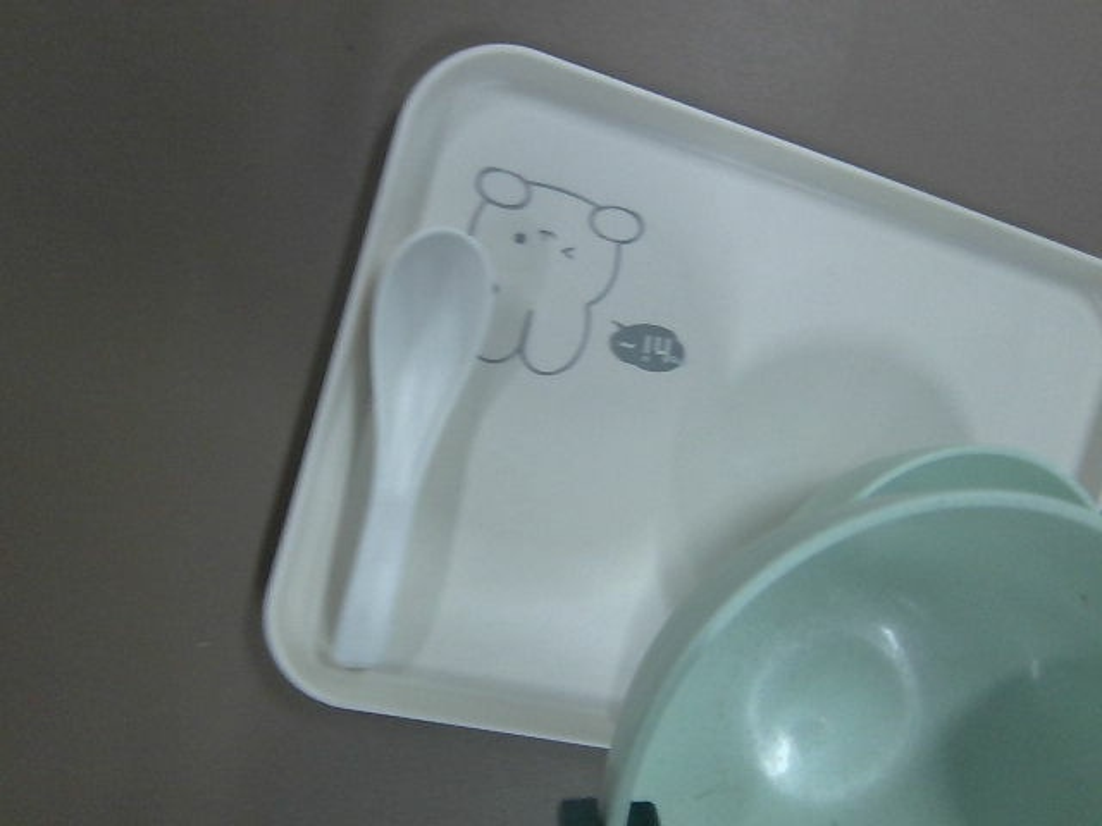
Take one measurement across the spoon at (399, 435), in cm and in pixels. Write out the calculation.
True span ≈ 14.4 cm
Opposite edges: (343, 664), (451, 230)
Apparent span = √((451 - 343)² + (664 - 230)²) = 447 px
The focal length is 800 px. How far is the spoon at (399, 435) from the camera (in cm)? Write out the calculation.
Depth = focal length · true span / apparent span = 800 · 14.4 / 447 = 25.8 cm
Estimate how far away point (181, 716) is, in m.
0.261
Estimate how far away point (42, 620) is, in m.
0.248
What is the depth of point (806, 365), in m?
0.296
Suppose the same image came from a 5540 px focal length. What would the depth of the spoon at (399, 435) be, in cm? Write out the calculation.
Depth = focal length · true span / apparent span = 5540 · 14.4 / 447 = 178.5 cm
